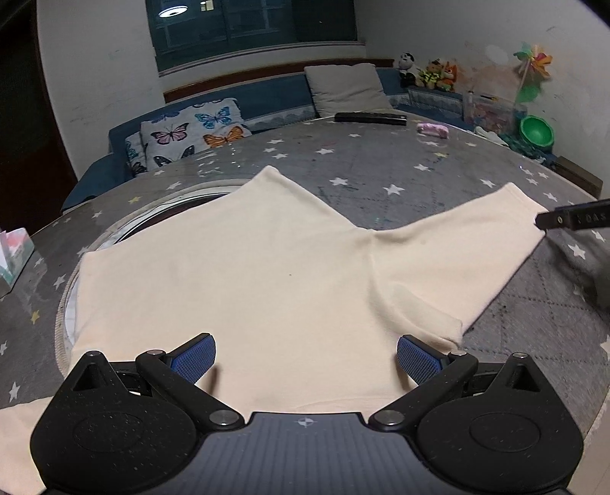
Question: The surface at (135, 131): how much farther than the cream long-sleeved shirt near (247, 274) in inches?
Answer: 43.7

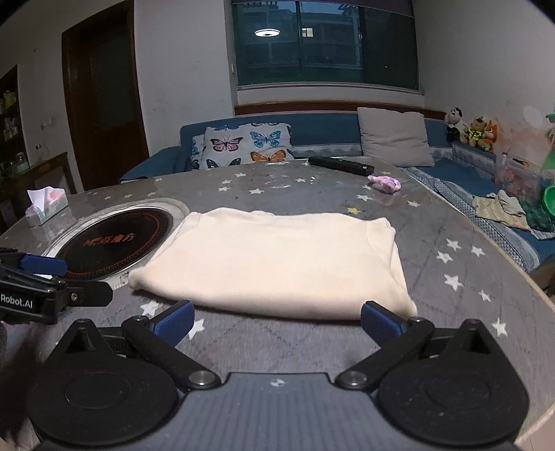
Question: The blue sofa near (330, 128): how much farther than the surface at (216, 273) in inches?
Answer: 60.5

